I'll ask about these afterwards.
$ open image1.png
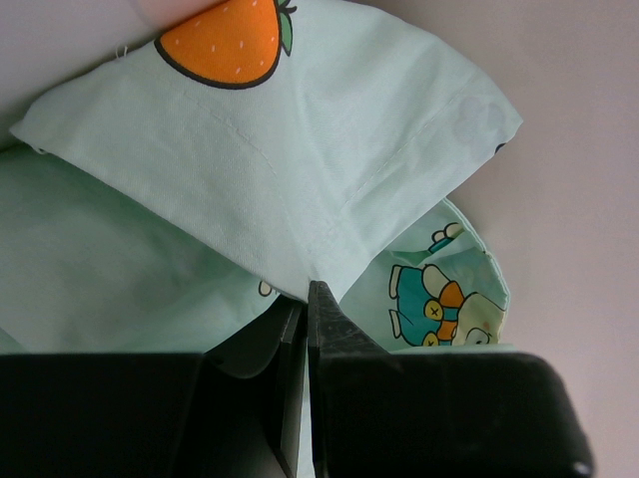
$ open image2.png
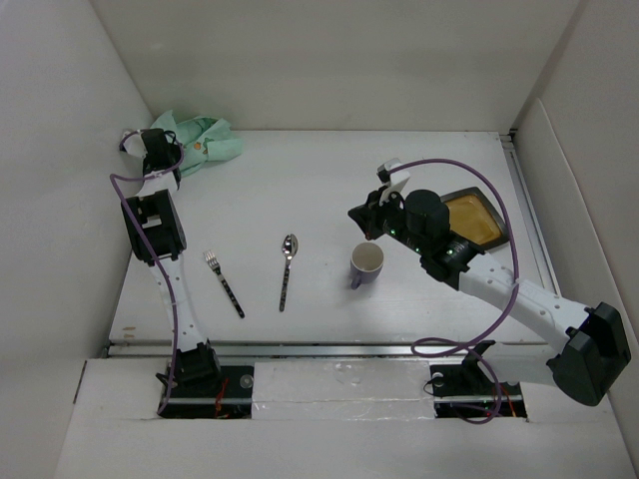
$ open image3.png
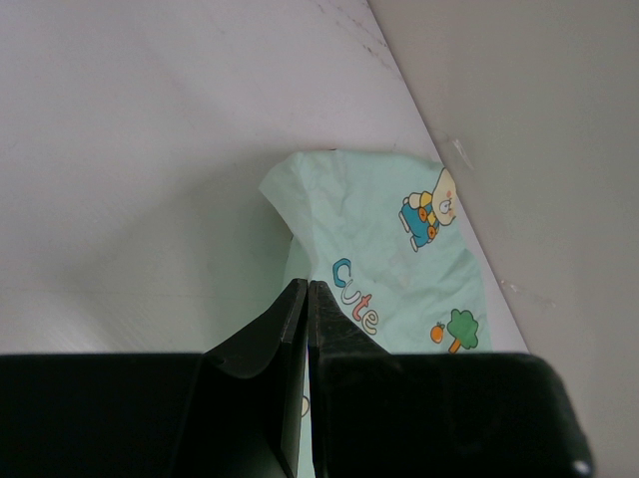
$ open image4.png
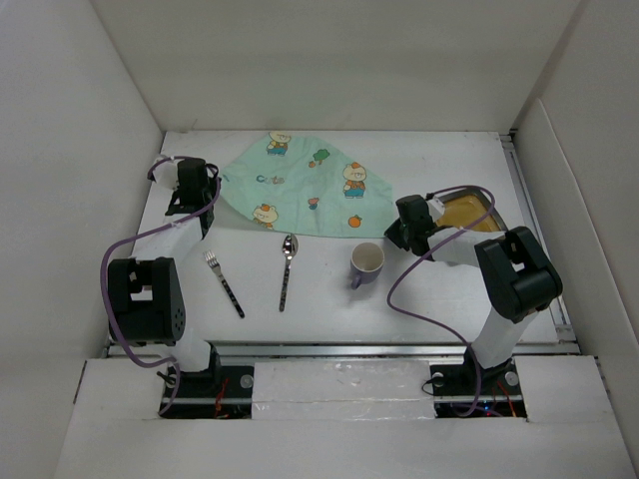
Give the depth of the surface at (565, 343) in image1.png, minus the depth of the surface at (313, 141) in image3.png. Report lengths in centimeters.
-8.9 cm
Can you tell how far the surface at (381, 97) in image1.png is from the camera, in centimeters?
approx. 15.2 cm
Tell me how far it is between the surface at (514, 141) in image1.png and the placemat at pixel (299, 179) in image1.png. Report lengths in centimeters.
approx. 12.4 cm
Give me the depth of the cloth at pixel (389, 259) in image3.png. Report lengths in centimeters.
approx. 38.5 cm
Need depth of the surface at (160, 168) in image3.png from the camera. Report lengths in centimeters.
approx. 25.5 cm
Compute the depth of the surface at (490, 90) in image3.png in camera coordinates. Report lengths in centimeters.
approx. 38.3 cm
